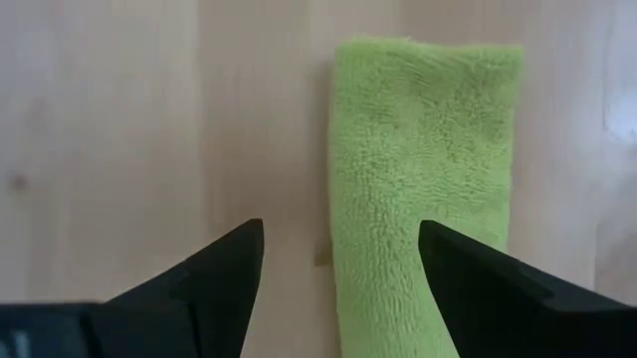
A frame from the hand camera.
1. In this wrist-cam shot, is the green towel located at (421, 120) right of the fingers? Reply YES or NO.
YES
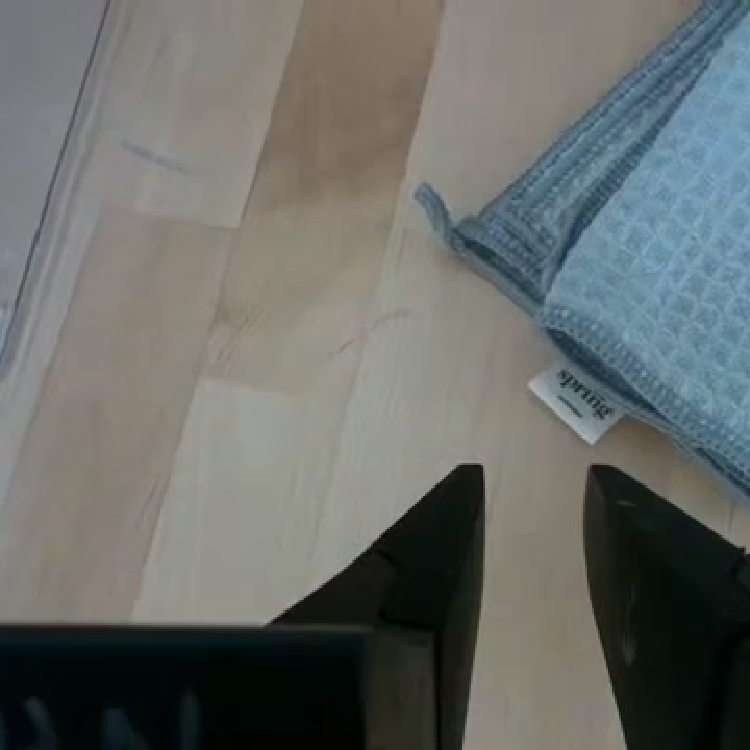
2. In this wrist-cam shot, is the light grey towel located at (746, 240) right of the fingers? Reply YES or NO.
YES
